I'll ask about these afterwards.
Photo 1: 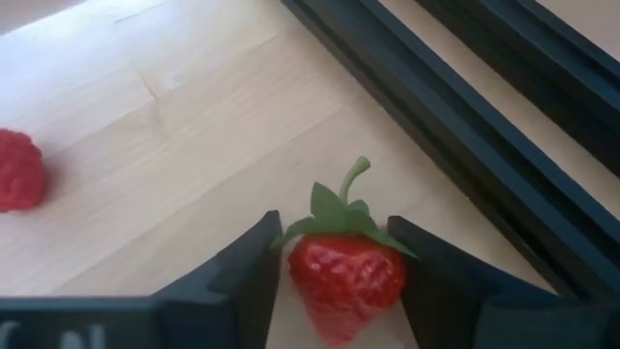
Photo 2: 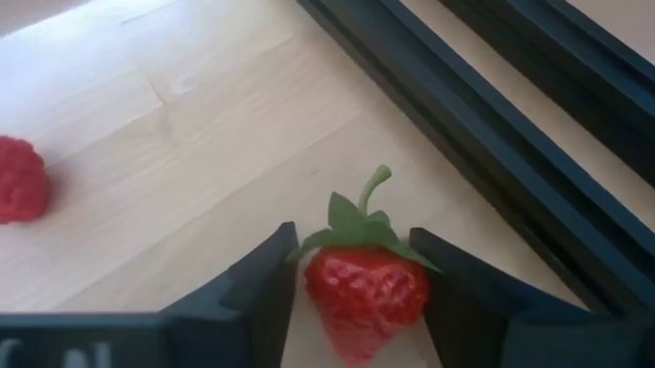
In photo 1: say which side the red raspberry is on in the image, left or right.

left

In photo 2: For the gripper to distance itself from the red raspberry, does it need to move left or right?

right

